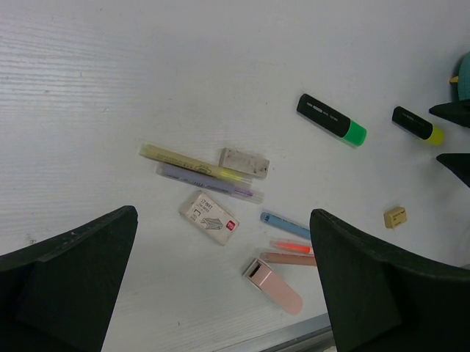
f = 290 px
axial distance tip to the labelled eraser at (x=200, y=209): 7.3 cm
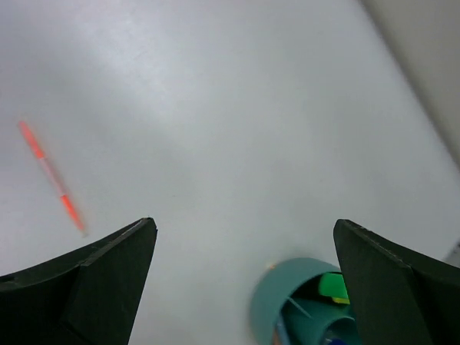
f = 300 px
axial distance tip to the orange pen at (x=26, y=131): 18.0 cm
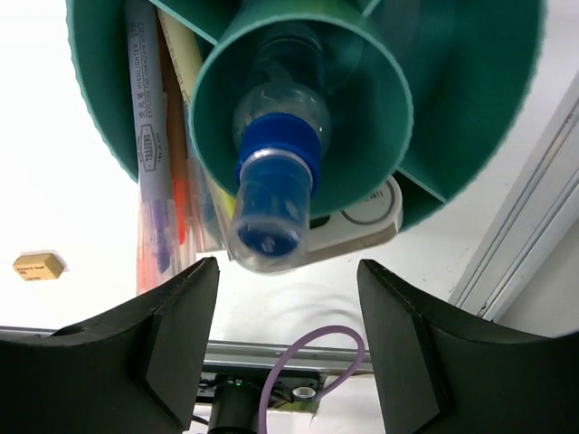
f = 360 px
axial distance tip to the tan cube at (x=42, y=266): 8.3 cm
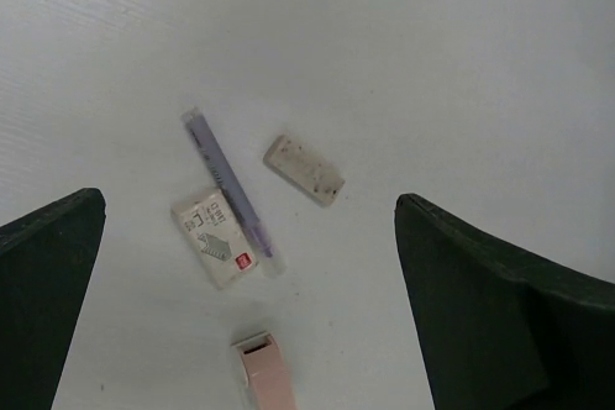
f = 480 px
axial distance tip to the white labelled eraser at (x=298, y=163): 10.3 cm
